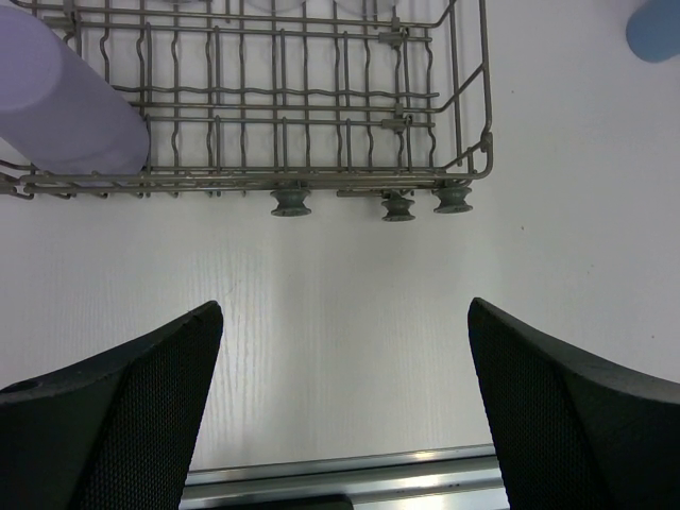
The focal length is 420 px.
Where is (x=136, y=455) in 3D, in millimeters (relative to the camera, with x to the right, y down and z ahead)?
(-45, 43, 89)

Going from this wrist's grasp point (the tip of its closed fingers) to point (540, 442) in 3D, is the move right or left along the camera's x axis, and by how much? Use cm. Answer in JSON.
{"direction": "right", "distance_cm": 4.6}

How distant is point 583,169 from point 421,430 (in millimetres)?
305

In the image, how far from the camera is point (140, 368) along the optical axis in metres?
0.091

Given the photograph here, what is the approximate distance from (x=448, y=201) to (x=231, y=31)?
0.824 feet

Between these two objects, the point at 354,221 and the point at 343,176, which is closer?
the point at 343,176

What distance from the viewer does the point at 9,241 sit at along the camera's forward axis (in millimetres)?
346

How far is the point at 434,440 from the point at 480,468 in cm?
5.4

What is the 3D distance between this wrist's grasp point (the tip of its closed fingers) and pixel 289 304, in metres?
0.232

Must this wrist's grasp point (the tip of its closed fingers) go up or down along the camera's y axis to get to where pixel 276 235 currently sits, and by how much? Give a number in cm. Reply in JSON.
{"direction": "up", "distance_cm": 3.8}

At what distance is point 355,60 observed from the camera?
39.3cm

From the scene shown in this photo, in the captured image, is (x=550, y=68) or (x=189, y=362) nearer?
(x=189, y=362)

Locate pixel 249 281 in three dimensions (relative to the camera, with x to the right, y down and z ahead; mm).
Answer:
(-86, 21, 371)

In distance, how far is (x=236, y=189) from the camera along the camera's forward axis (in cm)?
36.1

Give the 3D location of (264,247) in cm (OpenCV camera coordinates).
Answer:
(-7.4, -0.9, 37.4)

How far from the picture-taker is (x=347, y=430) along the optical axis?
1.234 feet

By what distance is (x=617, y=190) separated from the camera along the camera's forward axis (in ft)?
1.386

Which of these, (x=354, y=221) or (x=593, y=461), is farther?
(x=354, y=221)

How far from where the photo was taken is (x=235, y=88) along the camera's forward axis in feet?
1.231

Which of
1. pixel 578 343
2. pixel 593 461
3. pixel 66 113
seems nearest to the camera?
pixel 593 461

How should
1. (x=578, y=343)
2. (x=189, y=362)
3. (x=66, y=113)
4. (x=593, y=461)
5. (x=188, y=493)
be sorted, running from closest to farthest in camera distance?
(x=593, y=461)
(x=189, y=362)
(x=66, y=113)
(x=188, y=493)
(x=578, y=343)

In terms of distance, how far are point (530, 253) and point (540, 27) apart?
23.2 cm

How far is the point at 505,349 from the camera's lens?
0.114 m

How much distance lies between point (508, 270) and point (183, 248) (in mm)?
303

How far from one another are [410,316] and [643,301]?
246 millimetres

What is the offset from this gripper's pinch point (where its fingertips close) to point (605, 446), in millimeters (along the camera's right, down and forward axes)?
(46, 14, -79)

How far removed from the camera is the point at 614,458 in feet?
0.223
